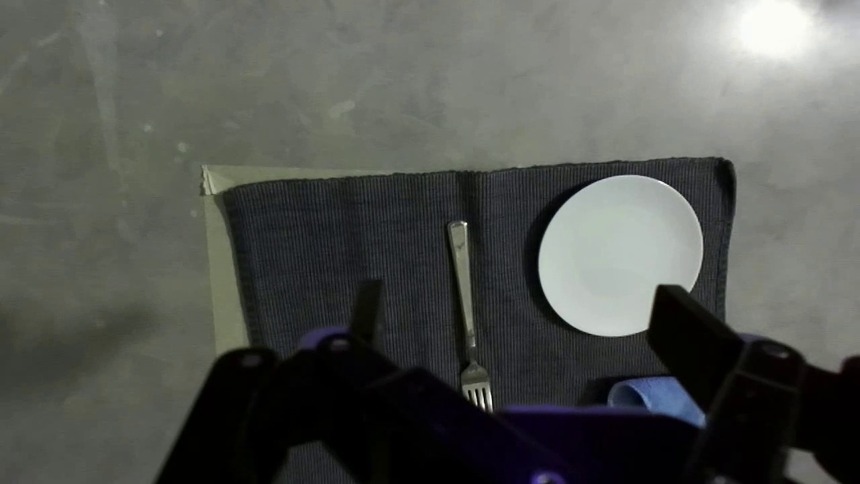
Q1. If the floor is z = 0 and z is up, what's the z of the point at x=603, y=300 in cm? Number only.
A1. 1.6

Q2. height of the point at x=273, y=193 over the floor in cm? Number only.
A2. 0.0

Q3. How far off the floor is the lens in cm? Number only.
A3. 40.6

